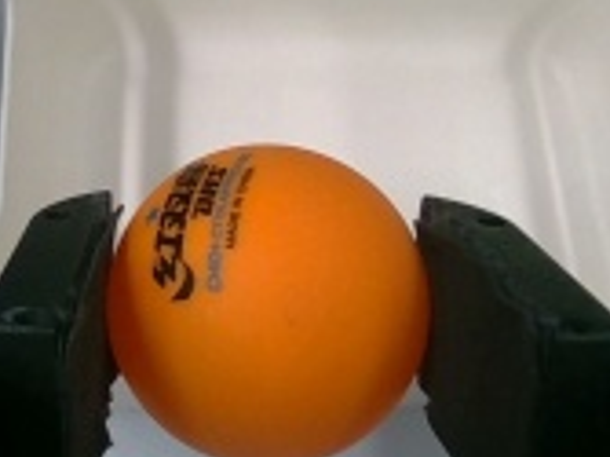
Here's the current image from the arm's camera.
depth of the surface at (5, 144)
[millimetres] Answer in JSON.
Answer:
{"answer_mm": 238}
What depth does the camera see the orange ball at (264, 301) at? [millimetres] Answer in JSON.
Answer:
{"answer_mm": 82}
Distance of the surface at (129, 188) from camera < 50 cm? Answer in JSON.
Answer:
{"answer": true}
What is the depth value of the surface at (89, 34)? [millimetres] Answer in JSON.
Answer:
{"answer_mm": 320}
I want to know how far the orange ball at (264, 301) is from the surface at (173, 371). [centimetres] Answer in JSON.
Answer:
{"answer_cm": 1.3}
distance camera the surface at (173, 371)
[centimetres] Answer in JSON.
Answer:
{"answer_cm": 8.5}
